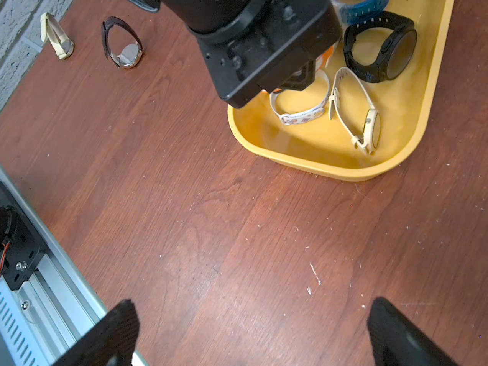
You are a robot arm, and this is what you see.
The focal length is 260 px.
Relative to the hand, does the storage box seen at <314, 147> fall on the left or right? right
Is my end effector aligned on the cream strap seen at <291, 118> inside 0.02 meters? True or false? False.
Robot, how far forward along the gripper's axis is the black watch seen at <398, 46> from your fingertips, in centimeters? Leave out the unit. 18.9
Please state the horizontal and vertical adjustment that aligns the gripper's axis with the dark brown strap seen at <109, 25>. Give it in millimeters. left: 208 and up: 94
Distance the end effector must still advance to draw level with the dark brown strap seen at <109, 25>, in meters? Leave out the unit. 0.342
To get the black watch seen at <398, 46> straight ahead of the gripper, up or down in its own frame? up
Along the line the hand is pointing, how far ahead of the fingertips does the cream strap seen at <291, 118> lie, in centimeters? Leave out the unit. 20.7
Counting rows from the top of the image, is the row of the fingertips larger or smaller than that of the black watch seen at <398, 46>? Larger.
